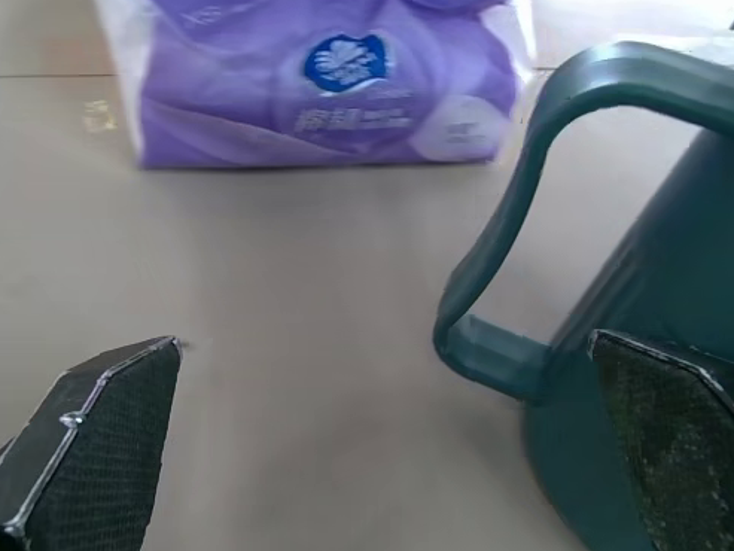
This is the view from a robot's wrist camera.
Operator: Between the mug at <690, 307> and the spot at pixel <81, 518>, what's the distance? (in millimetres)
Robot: 92 millimetres.
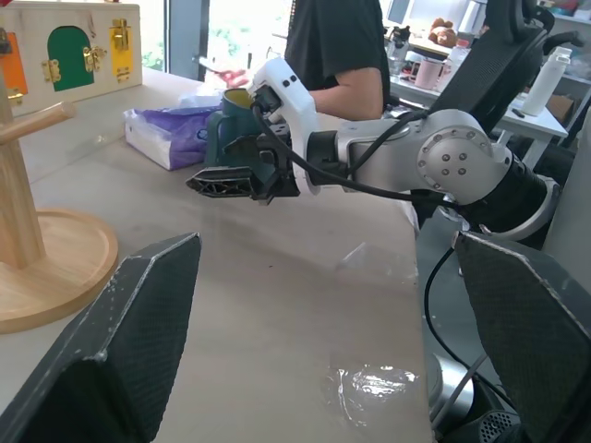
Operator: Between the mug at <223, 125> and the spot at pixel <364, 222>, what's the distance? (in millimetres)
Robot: 181 millimetres.
